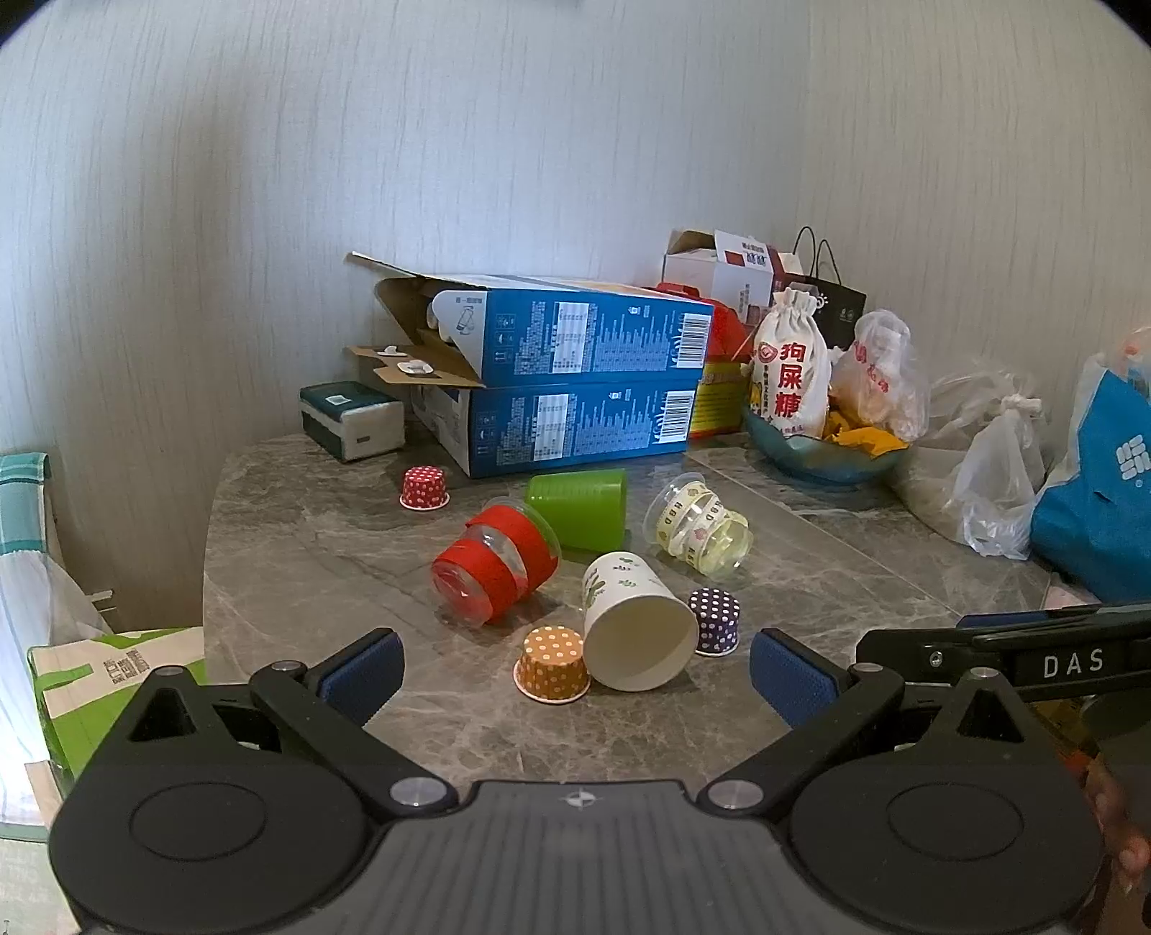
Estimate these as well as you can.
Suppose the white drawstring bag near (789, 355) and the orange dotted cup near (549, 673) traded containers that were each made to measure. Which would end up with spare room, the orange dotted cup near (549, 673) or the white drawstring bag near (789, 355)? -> The orange dotted cup.
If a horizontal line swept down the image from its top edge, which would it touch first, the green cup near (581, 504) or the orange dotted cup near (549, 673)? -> The green cup.
